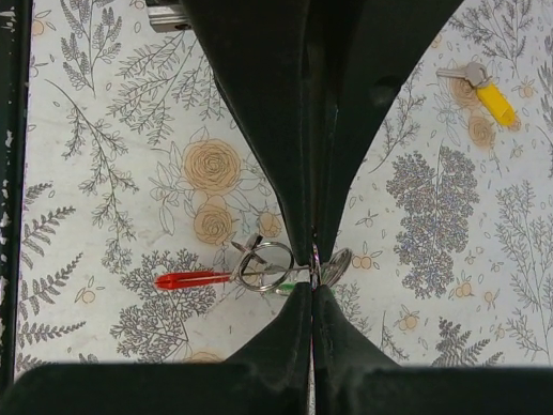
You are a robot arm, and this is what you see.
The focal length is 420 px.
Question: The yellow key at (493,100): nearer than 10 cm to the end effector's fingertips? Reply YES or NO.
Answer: NO

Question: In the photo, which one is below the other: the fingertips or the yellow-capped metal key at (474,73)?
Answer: the fingertips

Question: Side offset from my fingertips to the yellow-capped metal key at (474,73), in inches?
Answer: right: 5.6 in

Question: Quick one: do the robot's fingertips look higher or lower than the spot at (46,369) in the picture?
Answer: higher

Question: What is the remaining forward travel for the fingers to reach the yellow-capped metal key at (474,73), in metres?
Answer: 0.270 m

